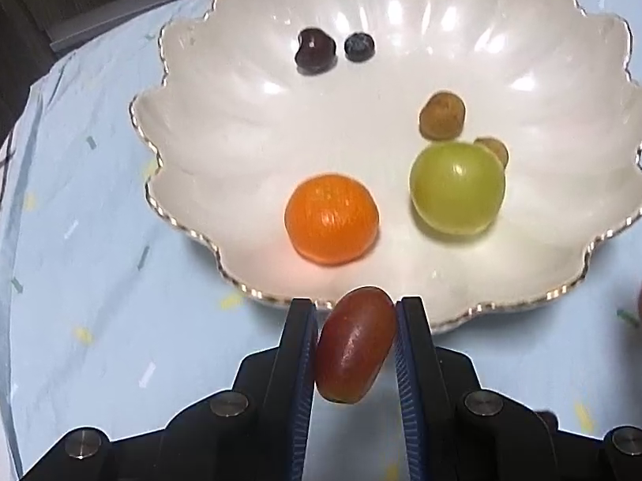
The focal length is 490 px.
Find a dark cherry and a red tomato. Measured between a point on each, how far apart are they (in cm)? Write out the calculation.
Dark cherry: pixel (318, 54), depth ≈ 31.6 cm
Red tomato: pixel (358, 335), depth ≈ 11.3 cm
Offset across the image ≈ 12.8 cm
Depth offset = 31.6 - 11.3 = 20.3 cm
Straight-line distance = sqrt(offset across the image^2 + depth offset^2) = sqrt(12.8^2 + 20.3^2) = 24.0 cm
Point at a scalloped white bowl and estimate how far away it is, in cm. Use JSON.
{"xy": [234, 125], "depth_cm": 29.5}
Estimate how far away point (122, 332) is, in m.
0.240
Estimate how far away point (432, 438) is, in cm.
7.0
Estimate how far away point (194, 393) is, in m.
0.220
